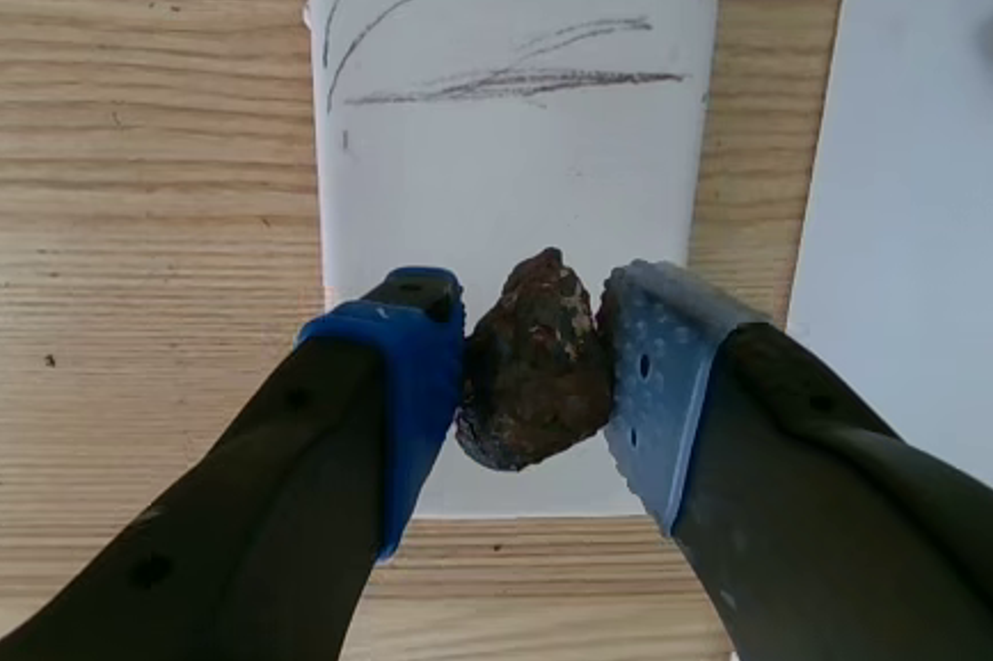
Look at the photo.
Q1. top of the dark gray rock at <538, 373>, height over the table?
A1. approx. 4.5 centimetres

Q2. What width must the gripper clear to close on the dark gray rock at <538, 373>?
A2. approx. 2.2 centimetres

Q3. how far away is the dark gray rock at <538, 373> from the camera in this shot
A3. approx. 12.7 centimetres

